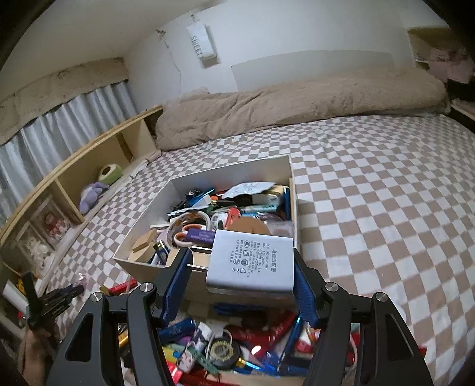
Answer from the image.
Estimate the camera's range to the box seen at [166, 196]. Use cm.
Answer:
43.5 centimetres
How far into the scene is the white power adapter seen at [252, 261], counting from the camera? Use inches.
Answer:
3.7 inches
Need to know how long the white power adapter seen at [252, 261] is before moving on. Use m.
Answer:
0.046 metres
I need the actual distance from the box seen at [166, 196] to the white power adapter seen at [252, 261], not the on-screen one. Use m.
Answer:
0.393 metres
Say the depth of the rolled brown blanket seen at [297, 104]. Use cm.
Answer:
79.1 centimetres
